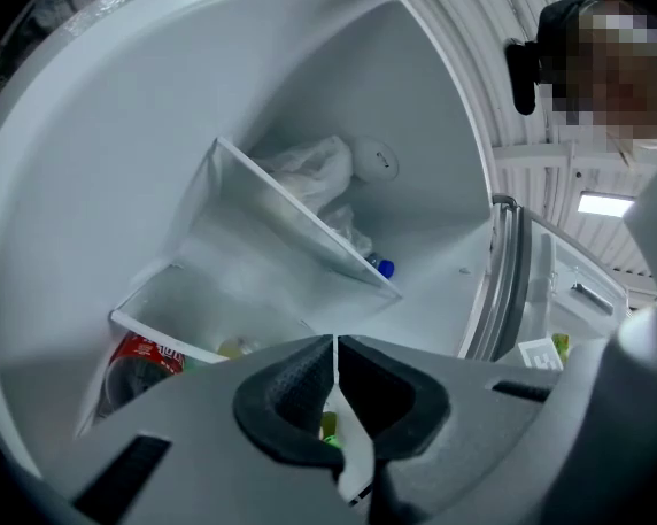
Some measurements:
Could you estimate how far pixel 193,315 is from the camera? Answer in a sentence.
The camera is 363 mm from pixel 193,315.
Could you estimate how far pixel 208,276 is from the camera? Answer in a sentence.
The camera is 384 mm from pixel 208,276.
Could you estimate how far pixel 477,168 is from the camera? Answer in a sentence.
The camera is 216 mm from pixel 477,168.
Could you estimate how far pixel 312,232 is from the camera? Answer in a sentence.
The camera is 326 mm from pixel 312,232.
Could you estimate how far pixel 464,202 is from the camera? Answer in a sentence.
The camera is 290 mm from pixel 464,202.
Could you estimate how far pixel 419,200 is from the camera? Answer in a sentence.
The camera is 357 mm from pixel 419,200.
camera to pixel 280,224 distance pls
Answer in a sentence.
I'd say 359 mm.
